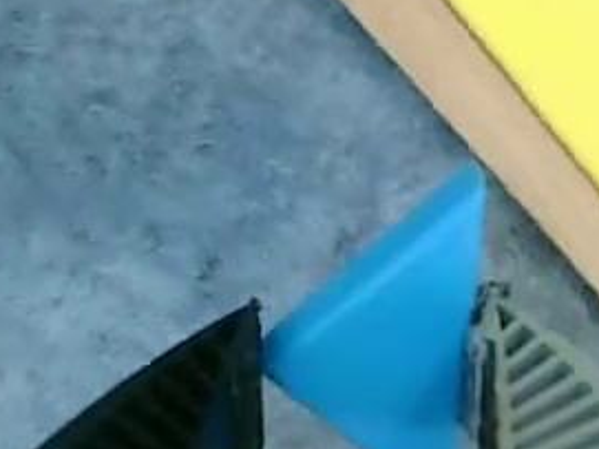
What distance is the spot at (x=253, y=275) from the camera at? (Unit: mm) Roughly 154 mm.
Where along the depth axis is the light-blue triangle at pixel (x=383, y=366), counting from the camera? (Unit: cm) Roughly 12.7 cm from the viewpoint.
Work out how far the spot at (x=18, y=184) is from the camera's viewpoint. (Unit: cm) 14.5 cm or so.
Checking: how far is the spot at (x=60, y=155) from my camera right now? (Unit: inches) The depth is 5.6 in.
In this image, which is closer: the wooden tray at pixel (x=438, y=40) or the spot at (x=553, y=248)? The wooden tray at pixel (x=438, y=40) is closer.
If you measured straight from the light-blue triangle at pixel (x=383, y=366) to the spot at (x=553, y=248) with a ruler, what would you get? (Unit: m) About 0.040 m.
